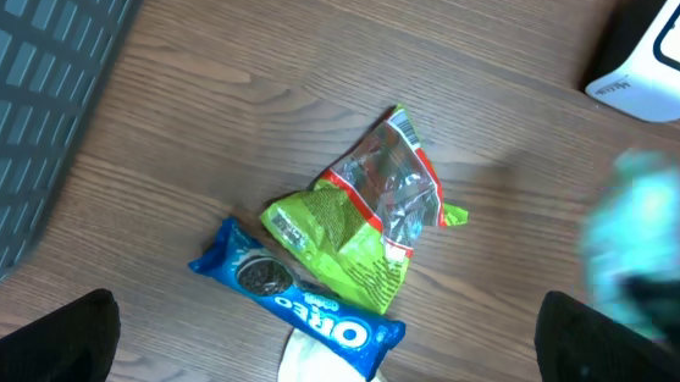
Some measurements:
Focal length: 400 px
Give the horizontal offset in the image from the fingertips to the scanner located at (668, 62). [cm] right: 29.3
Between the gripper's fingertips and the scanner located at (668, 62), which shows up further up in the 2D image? the scanner located at (668, 62)
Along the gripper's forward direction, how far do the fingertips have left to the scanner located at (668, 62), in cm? 26.9
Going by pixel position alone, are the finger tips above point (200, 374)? yes
